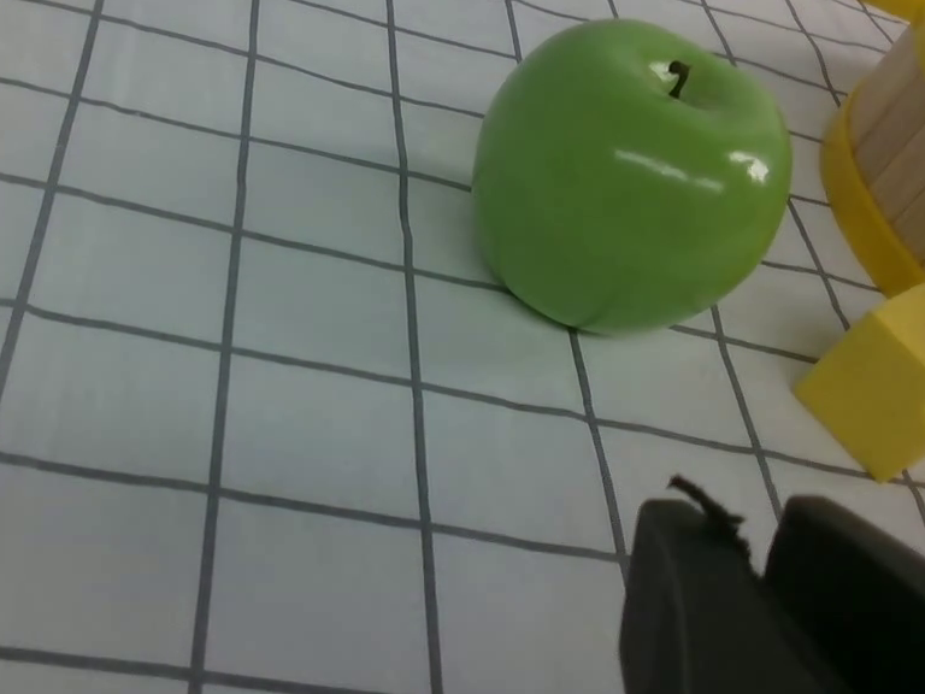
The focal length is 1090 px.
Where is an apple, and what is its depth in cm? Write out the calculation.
Position in the image: (631, 165)
Opposite edges: (557, 321), (695, 45)
Span in the image = sqrt((695 - 557)^2 + (321 - 45)^2) = 309 px
True span: about 7.7 cm
Distance = focal length * true span / span in the image = 1090 * 7.7 / 309 = 27.2 cm
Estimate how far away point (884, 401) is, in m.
0.286
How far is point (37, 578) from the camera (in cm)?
20.5
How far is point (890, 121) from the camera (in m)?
0.364
